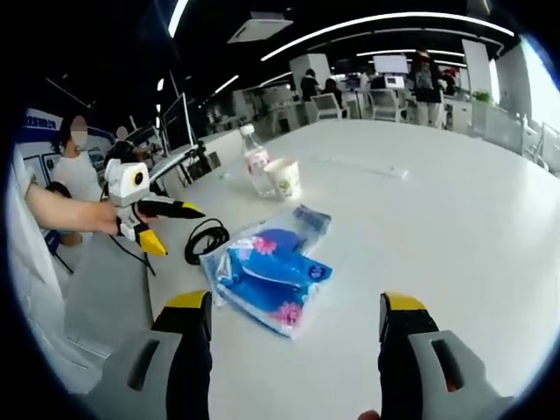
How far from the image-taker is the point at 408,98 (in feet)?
7.304

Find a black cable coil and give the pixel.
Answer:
[206,238]

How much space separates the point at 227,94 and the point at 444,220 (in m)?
5.594

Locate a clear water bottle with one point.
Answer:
(256, 162)

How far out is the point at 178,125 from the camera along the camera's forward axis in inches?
25.56

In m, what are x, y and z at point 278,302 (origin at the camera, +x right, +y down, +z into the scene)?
(-0.016, 0.106, 0.203)

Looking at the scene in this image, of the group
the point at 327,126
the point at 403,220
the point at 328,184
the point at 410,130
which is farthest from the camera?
the point at 327,126

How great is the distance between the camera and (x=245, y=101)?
4454mm

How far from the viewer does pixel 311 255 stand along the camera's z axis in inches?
10.56

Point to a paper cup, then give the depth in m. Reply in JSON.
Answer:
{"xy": [284, 178], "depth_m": 0.366}

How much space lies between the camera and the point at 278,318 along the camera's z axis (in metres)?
0.190

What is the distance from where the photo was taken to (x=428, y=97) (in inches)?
60.13

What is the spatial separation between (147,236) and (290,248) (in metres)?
0.197

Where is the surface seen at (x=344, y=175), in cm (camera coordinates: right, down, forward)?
(12.8, -9.4, 43.5)

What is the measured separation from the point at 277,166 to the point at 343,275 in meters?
0.275

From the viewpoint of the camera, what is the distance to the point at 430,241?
219 mm

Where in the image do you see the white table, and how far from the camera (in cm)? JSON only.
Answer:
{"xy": [420, 201], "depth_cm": 29.1}

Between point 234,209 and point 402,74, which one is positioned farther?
point 402,74

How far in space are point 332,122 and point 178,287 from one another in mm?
1085

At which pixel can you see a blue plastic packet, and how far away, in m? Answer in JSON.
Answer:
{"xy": [267, 276], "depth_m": 0.211}

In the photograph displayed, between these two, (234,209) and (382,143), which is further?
(382,143)

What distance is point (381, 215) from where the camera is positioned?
294 mm
